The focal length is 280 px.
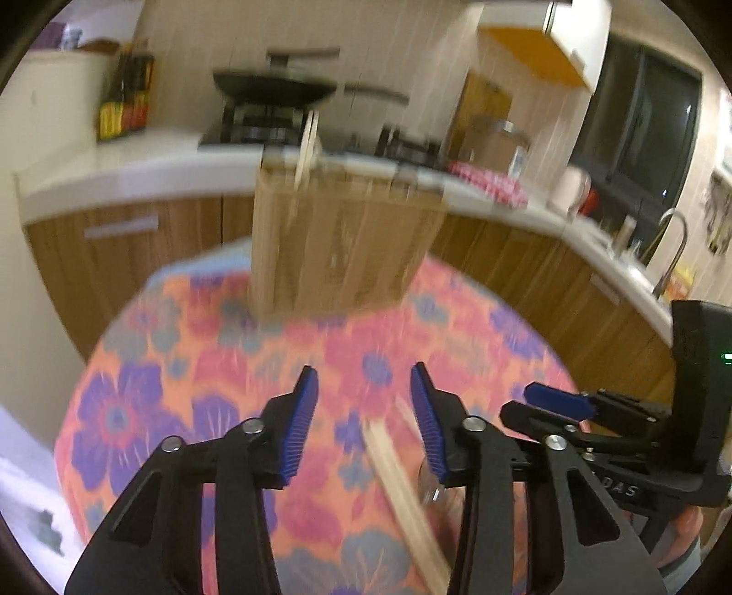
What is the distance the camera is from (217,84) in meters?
0.413

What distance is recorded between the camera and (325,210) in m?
0.209

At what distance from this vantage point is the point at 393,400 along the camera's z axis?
0.246 meters

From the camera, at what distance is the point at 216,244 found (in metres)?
0.406

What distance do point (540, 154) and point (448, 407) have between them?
154.5 centimetres

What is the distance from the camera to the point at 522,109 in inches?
40.69

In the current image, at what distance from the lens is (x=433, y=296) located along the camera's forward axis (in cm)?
38.9

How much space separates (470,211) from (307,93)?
1.473 feet

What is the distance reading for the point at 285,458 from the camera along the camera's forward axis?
0.070 meters

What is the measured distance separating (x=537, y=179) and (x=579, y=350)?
90.9 centimetres

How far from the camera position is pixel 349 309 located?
306 millimetres

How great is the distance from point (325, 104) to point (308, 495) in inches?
40.93

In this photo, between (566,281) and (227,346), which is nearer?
(227,346)

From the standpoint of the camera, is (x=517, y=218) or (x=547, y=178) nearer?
(x=517, y=218)

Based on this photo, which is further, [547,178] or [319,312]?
[547,178]

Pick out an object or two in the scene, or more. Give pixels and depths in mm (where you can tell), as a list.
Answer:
- black pan [279, 87]: 423 mm
- wood-fronted kitchen counter [137, 174]

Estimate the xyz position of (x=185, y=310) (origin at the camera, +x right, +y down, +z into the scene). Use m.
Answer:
(-0.186, 0.007, 0.246)

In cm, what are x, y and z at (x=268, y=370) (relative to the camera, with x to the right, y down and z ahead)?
(-8.6, 5.9, 23.1)
